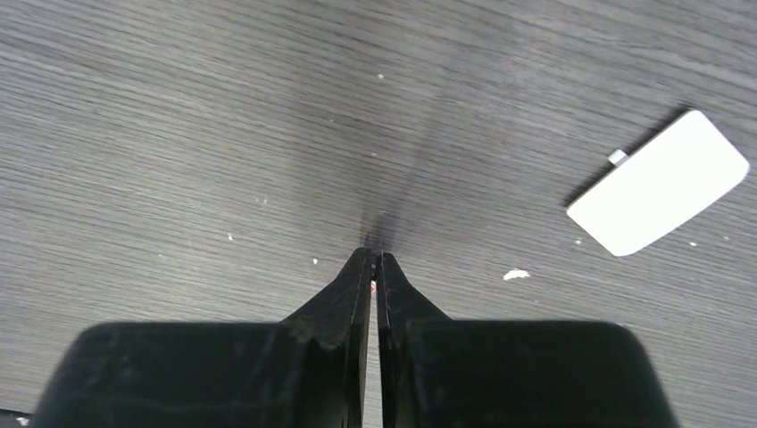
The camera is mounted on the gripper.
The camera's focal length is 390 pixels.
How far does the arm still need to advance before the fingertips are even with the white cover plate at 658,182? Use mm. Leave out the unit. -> 9
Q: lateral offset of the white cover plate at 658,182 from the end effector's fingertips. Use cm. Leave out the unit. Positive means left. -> -9.7
